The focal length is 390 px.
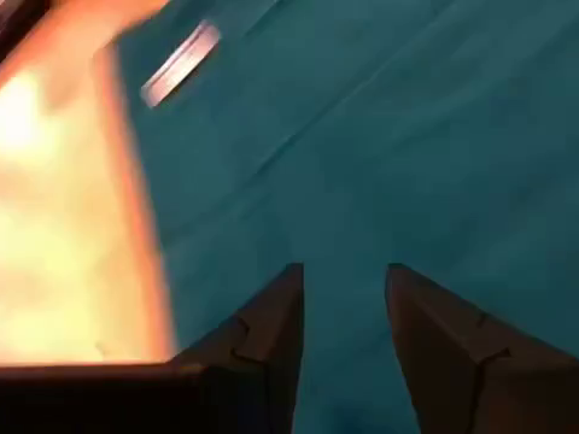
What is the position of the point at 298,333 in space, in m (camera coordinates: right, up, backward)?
(0.002, -0.025, -0.086)

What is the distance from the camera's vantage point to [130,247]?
0.280 m

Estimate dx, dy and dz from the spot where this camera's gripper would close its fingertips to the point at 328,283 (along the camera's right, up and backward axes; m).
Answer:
(0.003, -0.016, -0.088)

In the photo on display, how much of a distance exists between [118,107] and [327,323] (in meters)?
0.278

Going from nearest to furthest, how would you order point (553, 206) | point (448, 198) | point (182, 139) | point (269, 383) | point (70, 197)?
point (269, 383) → point (553, 206) → point (448, 198) → point (182, 139) → point (70, 197)

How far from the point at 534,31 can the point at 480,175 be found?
0.083 meters

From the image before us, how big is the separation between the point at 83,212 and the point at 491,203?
0.297 m

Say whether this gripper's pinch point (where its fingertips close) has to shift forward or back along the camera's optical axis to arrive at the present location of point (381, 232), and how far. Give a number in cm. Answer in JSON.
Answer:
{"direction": "forward", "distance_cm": 8.4}

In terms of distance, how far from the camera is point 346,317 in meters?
0.186

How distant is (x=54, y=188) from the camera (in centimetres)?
35.6

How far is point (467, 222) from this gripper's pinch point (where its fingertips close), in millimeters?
93

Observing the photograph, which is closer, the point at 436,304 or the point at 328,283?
the point at 436,304

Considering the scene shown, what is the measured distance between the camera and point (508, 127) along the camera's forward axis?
0.179 metres

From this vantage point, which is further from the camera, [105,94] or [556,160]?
[105,94]

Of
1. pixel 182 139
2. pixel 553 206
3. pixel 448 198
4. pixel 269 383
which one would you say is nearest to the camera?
pixel 269 383

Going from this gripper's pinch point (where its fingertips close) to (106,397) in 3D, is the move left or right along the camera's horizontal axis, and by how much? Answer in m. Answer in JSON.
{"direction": "left", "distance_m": 0.033}

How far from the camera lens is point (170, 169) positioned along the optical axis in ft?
0.946

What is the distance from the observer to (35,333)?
298 mm

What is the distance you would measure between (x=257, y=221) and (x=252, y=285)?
3.8 cm

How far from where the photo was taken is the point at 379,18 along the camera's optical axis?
0.242 meters

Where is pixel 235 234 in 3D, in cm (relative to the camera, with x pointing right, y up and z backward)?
(-3.2, -1.0, -23.7)

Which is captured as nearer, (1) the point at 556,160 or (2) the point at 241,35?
(1) the point at 556,160

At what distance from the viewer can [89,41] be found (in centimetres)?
42.7

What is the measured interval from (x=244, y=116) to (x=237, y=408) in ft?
0.809

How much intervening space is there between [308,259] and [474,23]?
15.9 cm

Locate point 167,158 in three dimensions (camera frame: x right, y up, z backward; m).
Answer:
(-0.090, 0.043, -0.294)

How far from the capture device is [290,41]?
0.901 ft
